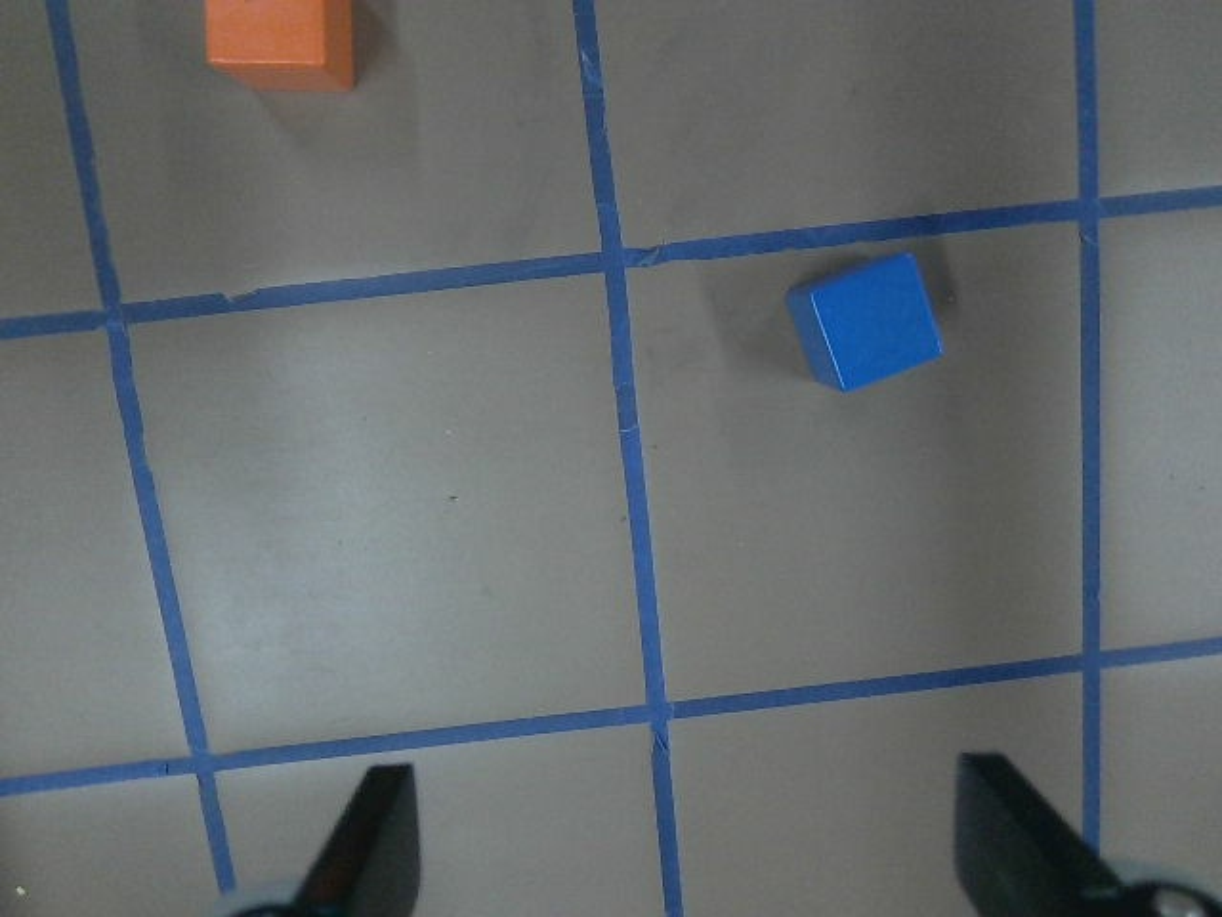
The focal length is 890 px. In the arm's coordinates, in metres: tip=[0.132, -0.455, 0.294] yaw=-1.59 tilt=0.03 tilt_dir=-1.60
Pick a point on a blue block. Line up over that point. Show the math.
Blue block: pixel (867, 325)
Spot straight below the gripper: (622, 506)
Gap right in the image ≈ 0.109 m
Gap up in the image ≈ 0.088 m
Image right, in the arm's axes = (cos(yaw), sin(yaw)) = (cos(-1.59), sin(-1.59)) = (-0.019, -1.000)
Image up, in the arm's axes = (-sin(yaw), cos(yaw)) = (1.000, -0.019)
Move = gap right × image right + gap up × image up = 0.109 × (-0.019, -1.000) + 0.088 × (1.000, -0.019) = (0.086, -0.111) m
Target = tip + move = (0.132, -0.455) + (0.086, -0.111) = (0.218, -0.566) m
Length of the move = √(0.086² + (-0.111)²) = 0.140 m
Lined up to begin with (within 0.02 m)? 0.140 ≥ 0.02, so no
